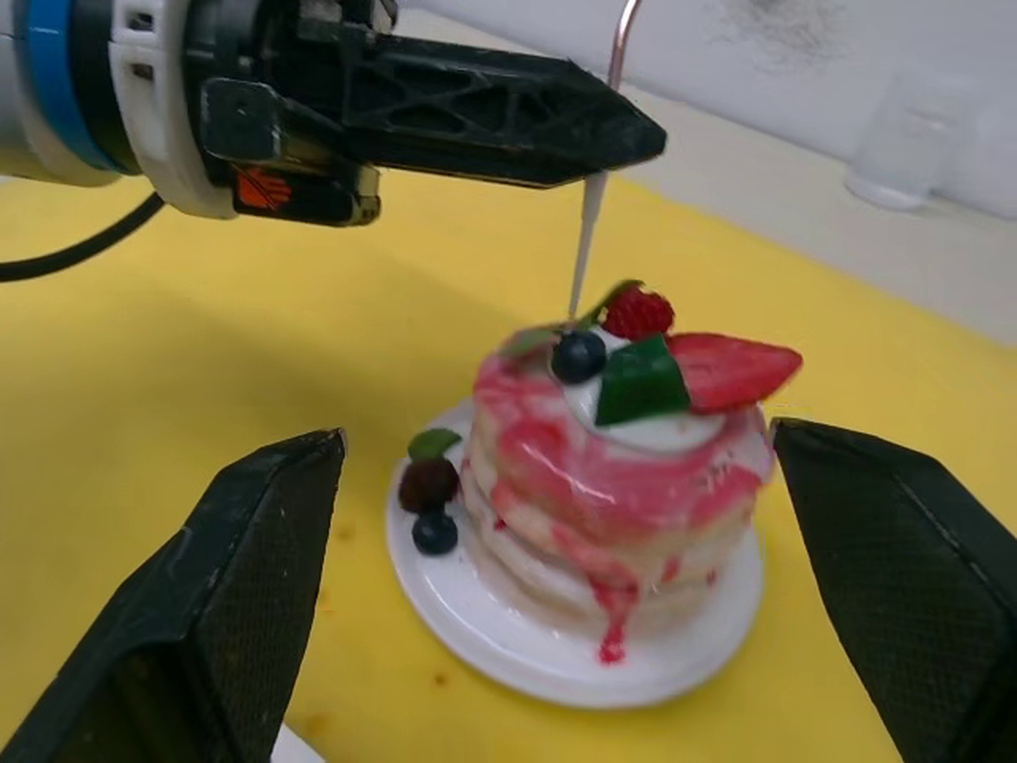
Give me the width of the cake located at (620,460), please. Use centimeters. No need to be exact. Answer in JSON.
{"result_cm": 8}
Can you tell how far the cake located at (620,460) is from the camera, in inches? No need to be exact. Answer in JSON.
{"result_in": 6}
